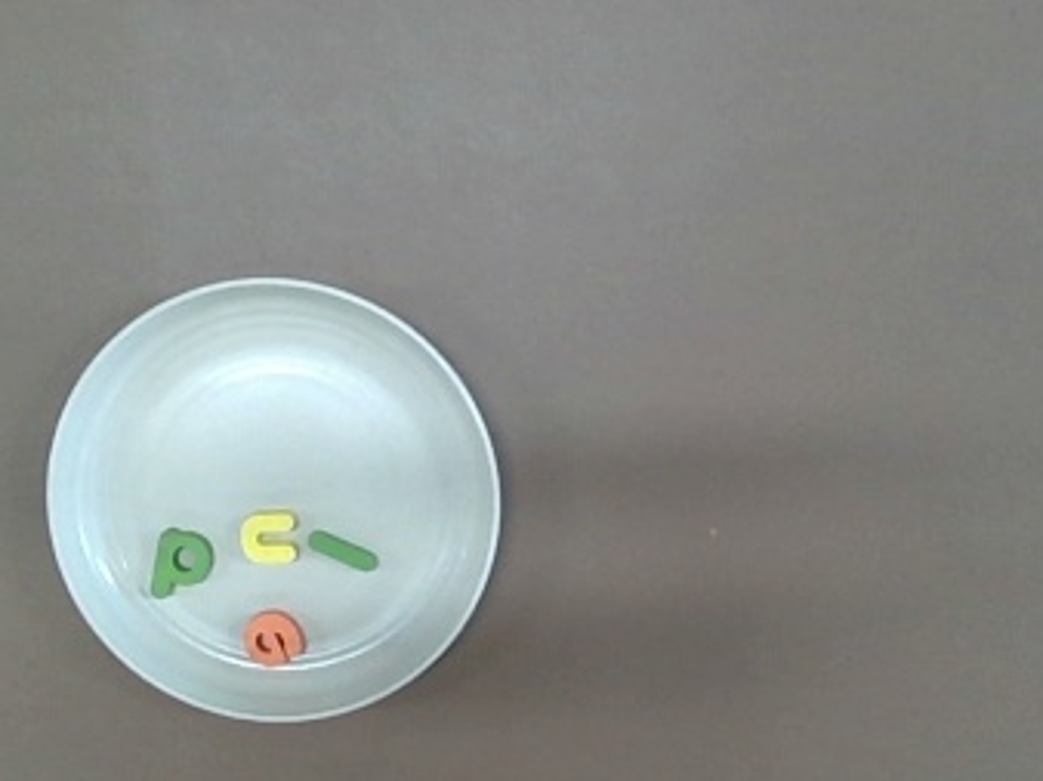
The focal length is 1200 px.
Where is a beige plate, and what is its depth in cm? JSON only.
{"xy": [273, 501], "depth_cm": 54.5}
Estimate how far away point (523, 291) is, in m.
0.533
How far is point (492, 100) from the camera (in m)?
0.518
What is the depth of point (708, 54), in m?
0.514
